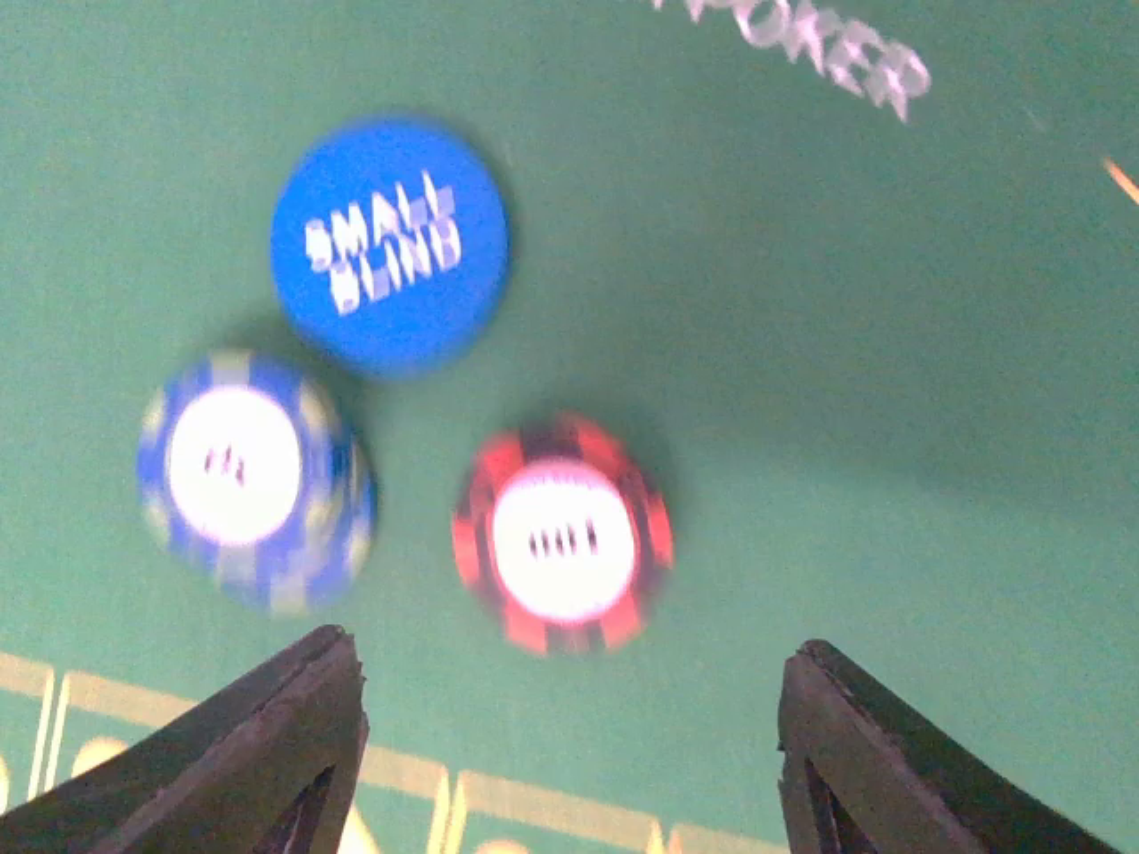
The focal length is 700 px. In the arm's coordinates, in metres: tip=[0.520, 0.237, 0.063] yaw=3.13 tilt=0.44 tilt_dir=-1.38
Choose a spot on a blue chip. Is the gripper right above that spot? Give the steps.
Blue chip: pixel (388, 241)
Spot straight below the gripper: (596, 605)
Gap right in the picture ≈ -0.040 m
Gap up in the picture ≈ 0.068 m
Picture right, in the arm's axes = (cos(yaw), sin(yaw)) = (cos(3.13), sin(3.13)) = (-1.000, 0.012)
Picture up, in the arm's axes = (-sin(yaw), cos(yaw)) = (-0.012, -1.000)
Move = gap right × picture right + gap up × picture up = -0.040 × (-1.000, 0.012) + 0.068 × (-0.012, -1.000) = (0.039, -0.068) m
Goal = tip + move = (0.520, 0.237) + (0.039, -0.068) = (0.559, 0.169) m
Length of the move = √(0.039² + (-0.068)²) = 0.078 m
Lined up (within 0.02 m)? 0.078 ≥ 0.02, so no
